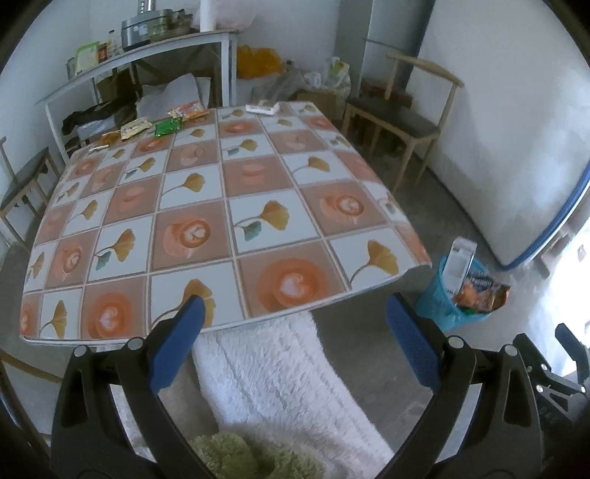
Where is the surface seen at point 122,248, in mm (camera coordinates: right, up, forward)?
(-216, -18, 221)

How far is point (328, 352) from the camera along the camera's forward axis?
0.598 metres

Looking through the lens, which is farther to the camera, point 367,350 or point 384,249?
point 367,350

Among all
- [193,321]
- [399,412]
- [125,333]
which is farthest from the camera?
[399,412]

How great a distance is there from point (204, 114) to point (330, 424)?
2.176 feet

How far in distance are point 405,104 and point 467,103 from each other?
415 mm

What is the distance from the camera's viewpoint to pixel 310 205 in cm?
29.4

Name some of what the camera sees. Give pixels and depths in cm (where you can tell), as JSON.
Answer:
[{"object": "tiled table", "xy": [207, 221], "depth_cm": 26.1}, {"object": "shelf table", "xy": [177, 44]}]

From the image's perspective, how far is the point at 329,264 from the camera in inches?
9.25

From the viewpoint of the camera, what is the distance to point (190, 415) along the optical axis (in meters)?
0.161

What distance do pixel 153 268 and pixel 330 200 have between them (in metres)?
0.238

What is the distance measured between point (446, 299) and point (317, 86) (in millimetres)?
1506

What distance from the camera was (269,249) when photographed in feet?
0.795

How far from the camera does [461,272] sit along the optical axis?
0.551 m

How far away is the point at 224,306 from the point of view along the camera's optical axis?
195 millimetres

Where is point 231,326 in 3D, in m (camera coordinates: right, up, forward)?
(-0.058, -0.082, 0.184)

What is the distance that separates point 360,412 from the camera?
0.180 m

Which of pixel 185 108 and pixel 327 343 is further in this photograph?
pixel 327 343
